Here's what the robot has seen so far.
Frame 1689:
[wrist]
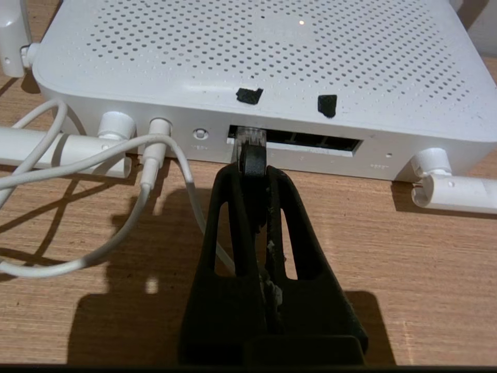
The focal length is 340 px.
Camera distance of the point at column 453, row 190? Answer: 5.3 inches
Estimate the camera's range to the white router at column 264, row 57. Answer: 5.6 inches
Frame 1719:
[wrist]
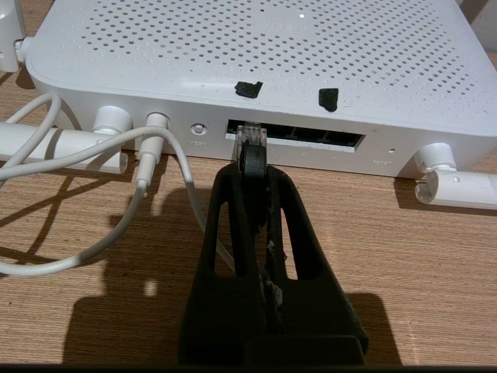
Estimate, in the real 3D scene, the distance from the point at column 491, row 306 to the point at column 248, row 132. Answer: 4.5 inches
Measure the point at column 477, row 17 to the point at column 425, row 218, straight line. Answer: 6.1 inches
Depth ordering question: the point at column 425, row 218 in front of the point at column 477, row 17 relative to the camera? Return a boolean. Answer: True
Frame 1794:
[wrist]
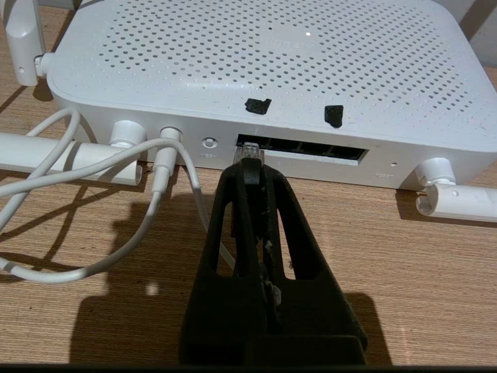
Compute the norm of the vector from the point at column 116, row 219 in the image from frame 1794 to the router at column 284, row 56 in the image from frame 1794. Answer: 4.0 inches
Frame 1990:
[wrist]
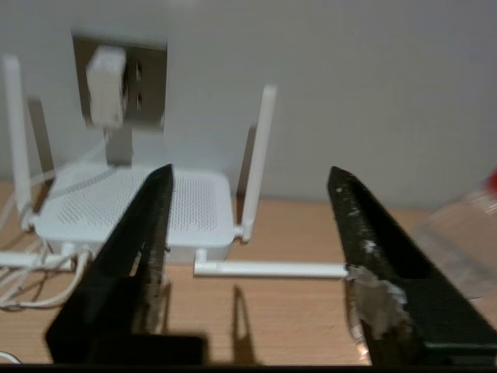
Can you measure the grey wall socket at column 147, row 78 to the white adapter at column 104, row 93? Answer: 2.2 inches
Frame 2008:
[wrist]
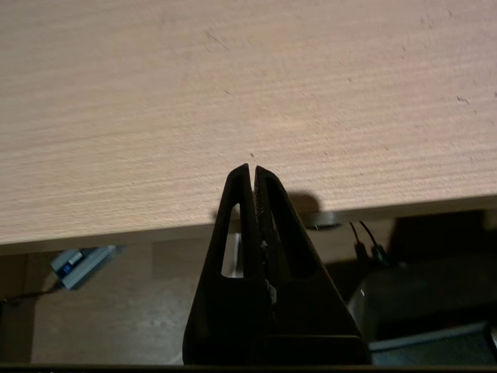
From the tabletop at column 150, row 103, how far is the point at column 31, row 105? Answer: 4.0 inches
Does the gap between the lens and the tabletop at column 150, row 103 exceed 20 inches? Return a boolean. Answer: False
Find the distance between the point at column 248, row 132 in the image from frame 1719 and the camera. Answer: 4.8 inches
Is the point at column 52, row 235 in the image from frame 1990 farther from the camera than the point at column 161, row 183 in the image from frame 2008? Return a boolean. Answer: True
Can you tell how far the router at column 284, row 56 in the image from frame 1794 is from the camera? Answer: 5.9 inches
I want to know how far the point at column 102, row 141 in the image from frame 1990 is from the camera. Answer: 14.8 inches
